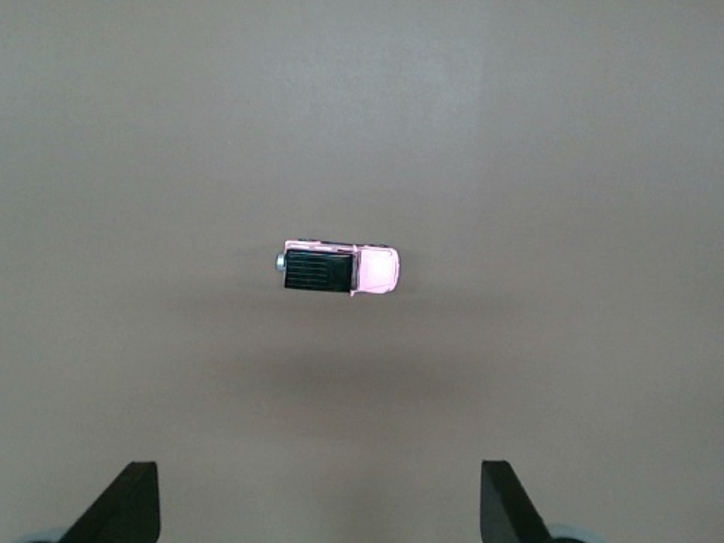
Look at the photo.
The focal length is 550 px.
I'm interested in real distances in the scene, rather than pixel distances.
From point 68,243 to point 721,298 it is 75.0 cm.
Measured from the camera, point 113,374 is 65.0 cm away.
The estimated depth of point 294,261 from the camera is 57.4 cm.
The camera depth at point 68,243 is 62.0 cm.
